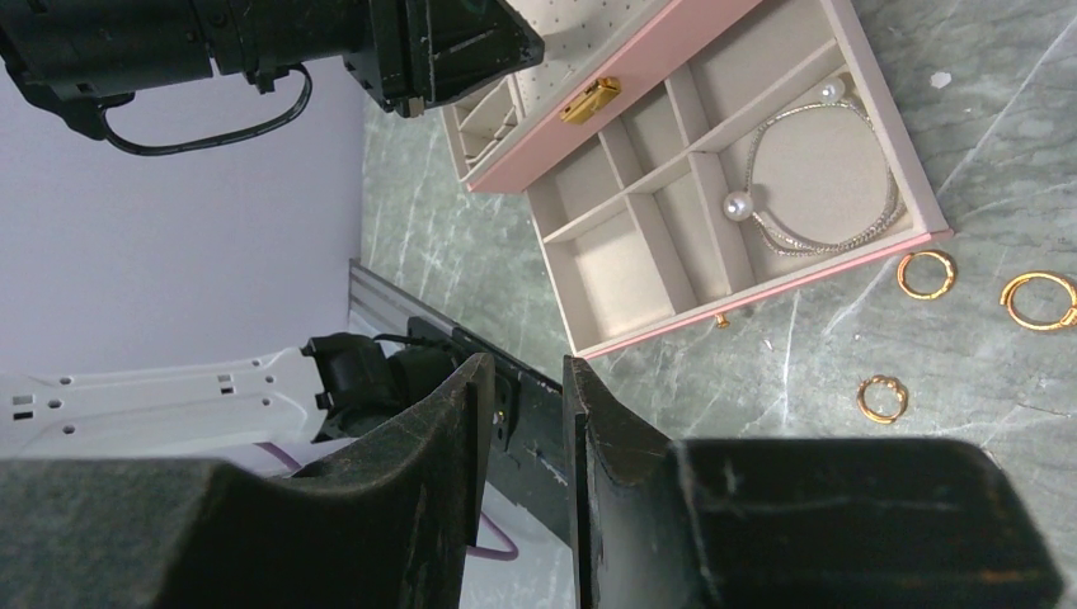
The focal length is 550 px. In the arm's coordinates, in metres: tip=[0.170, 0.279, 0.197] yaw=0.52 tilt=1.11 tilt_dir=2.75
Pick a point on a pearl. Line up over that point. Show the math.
Pearl: pixel (738, 208)
Spot straight below the gripper: (838, 320)
Error right in the picture ~ -0.041 m
Error up in the picture ~ 0.055 m
Picture right, in the arm's axes = (cos(yaw), sin(yaw)) = (cos(0.52), sin(0.52)) = (0.868, 0.497)
Picture up, in the arm's axes = (-sin(yaw), cos(yaw)) = (-0.497, 0.868)
Move = error right * picture right + error up * picture up = -0.041 * (0.868, 0.497) + 0.055 * (-0.497, 0.868) = (-0.063, 0.027) m
New position = tip + move = (0.170, 0.279) + (-0.063, 0.027) = (0.107, 0.306) m
Length of the move = sqrt((-0.063)**2 + 0.027**2) = 0.069 m
Lined up before moving (within 0.02 m)? 0.069 >= 0.02, so no
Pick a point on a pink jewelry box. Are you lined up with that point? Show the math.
Pink jewelry box: pixel (626, 176)
Spot straight below the gripper: (838, 320)
Error right in the picture ~ -0.110 m
Error up in the picture ~ 0.077 m
Picture right, in the arm's axes = (cos(yaw), sin(yaw)) = (cos(0.52), sin(0.52)) = (0.868, 0.497)
Picture up, in the arm's axes = (-sin(yaw), cos(yaw)) = (-0.497, 0.868)
Move = error right * picture right + error up * picture up = -0.110 * (0.868, 0.497) + 0.077 * (-0.497, 0.868) = (-0.134, 0.012) m
New position = tip + move = (0.170, 0.279) + (-0.134, 0.012) = (0.036, 0.291) m
Length of the move = sqrt((-0.134)**2 + 0.012**2) = 0.135 m
Lined up (within 0.02 m)? 0.135 >= 0.02, so no
